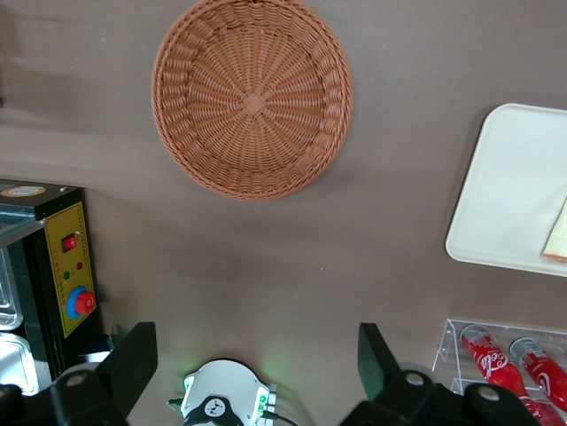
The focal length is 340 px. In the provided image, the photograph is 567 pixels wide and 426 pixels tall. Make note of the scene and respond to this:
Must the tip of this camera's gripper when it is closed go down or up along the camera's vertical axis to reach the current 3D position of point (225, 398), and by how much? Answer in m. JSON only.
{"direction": "down", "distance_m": 0.284}

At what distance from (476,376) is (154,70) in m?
0.799

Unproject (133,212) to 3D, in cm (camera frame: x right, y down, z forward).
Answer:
(-28.2, -1.0, 63.4)

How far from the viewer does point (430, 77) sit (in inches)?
20.22

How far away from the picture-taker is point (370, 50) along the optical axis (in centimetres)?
50.8

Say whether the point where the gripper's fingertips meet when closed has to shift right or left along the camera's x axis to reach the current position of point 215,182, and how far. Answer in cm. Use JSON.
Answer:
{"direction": "left", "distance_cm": 10.0}

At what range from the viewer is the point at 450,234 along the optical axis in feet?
1.939

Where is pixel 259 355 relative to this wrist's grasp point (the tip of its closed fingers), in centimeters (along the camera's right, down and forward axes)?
(-4.5, 23.9, 56.2)

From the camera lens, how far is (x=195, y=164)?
54.6cm

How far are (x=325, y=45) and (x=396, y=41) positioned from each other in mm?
114

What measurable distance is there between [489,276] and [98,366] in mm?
665

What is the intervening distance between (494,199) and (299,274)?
358 mm

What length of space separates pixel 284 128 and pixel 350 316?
0.380 metres

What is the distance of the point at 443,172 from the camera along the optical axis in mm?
561

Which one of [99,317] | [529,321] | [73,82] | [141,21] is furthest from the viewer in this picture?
[99,317]

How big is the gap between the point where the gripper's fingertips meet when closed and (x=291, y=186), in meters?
0.385

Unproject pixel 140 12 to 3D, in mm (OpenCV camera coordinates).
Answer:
(-220, -310, 517)

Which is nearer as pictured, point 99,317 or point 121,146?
point 121,146

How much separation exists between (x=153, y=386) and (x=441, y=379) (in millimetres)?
631

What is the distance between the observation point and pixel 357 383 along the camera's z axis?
2.395 feet

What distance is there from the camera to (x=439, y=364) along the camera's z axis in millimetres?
689

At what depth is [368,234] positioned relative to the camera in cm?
61.0

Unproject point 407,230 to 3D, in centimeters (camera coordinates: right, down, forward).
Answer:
(21.2, 2.2, 60.1)

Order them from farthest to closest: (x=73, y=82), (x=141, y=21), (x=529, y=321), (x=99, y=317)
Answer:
(x=99, y=317) → (x=529, y=321) → (x=73, y=82) → (x=141, y=21)

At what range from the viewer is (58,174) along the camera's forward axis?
24.40 inches

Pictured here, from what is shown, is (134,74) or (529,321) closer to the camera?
(134,74)

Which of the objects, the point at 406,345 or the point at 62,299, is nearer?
the point at 62,299
